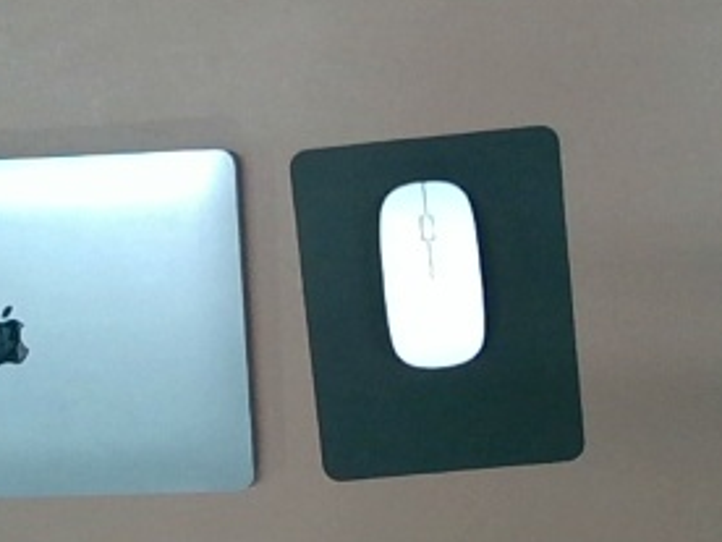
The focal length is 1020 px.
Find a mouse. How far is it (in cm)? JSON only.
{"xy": [427, 226], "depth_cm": 60.9}
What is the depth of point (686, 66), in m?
0.611
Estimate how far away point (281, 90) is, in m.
0.617
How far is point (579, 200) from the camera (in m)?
0.619
